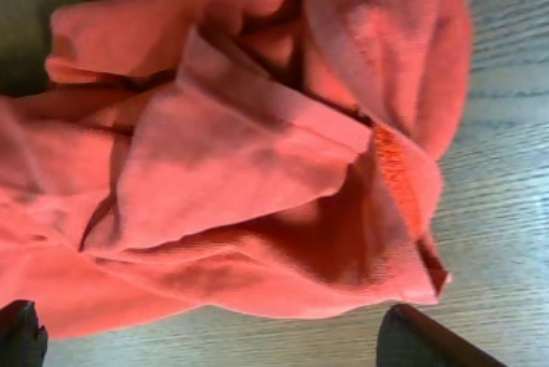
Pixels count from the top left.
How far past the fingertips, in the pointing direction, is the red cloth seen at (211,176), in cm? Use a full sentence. Moving straight along its axis, the tool tip reaches the level of the red cloth seen at (211,176) after 6.6 centimetres.
